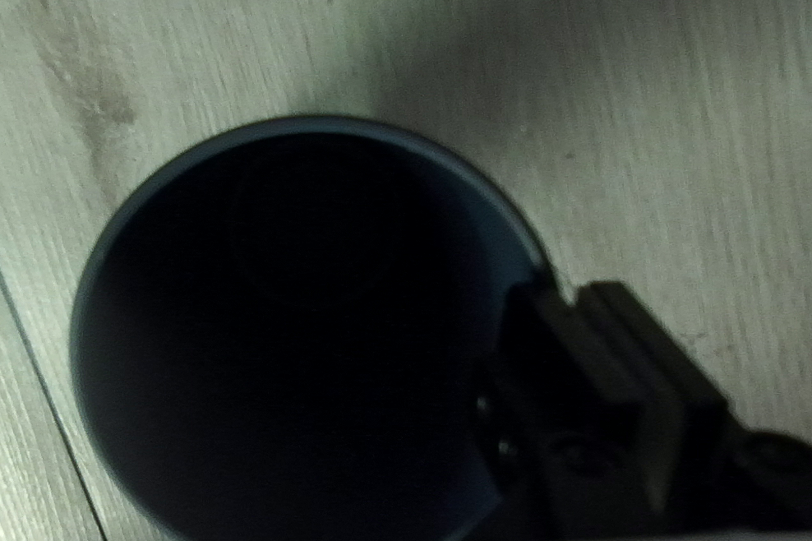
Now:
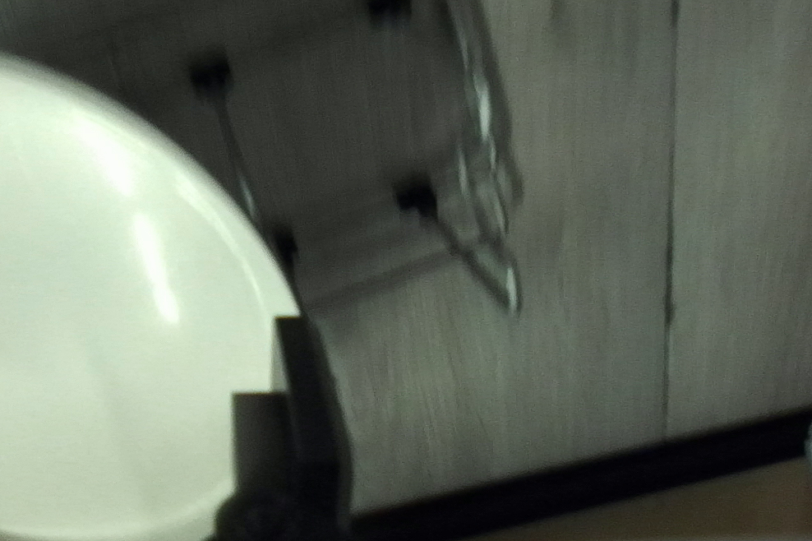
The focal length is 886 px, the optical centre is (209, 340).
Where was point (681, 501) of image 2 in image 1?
out of view
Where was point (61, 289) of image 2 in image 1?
out of view
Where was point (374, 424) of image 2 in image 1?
out of view
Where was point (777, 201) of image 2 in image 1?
out of view
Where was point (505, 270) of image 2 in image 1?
out of view
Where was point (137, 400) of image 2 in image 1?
out of view
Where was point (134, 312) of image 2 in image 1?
out of view
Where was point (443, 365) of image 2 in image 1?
out of view
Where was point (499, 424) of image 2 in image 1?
out of view
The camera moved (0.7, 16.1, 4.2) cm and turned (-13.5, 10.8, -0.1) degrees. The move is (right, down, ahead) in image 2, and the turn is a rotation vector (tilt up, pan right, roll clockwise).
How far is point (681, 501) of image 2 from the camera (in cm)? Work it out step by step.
Same point in image 1: out of view, so can't triangulate
Depth ≈ 52.9 cm
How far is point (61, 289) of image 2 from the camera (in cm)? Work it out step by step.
Same point in image 1: out of view, so can't triangulate
Depth ≈ 32.9 cm
